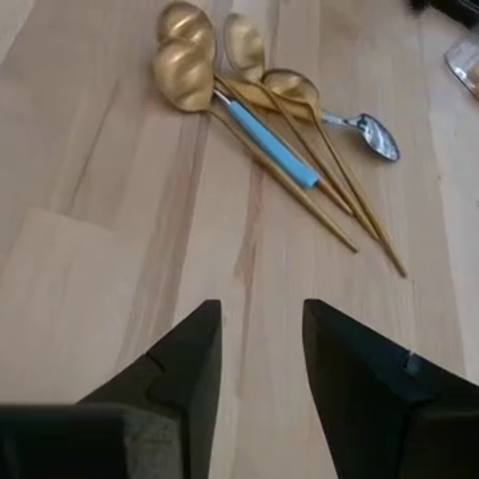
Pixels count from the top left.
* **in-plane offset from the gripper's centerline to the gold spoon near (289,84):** Right: 4.4cm, then up: 5.3cm
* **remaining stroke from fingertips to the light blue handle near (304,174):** 22.2cm
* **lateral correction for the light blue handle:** Right
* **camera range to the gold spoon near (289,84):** 35.3cm
